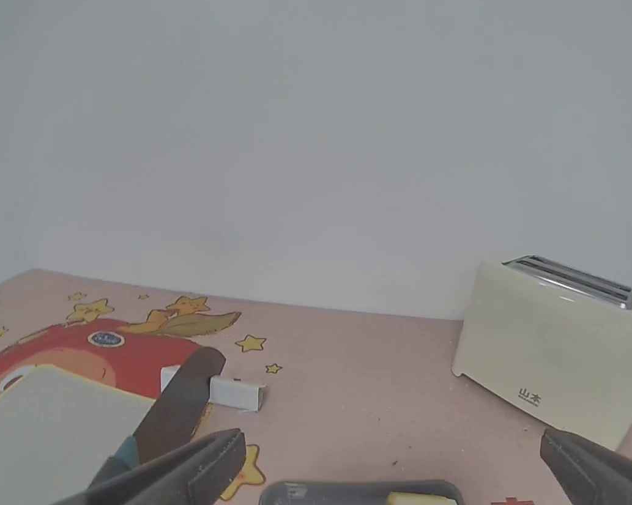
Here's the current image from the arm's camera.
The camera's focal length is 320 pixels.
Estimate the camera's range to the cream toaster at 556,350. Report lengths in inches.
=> 9.7 inches
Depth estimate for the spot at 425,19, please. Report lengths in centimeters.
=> 40.1 centimeters
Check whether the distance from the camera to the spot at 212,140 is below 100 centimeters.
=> Yes
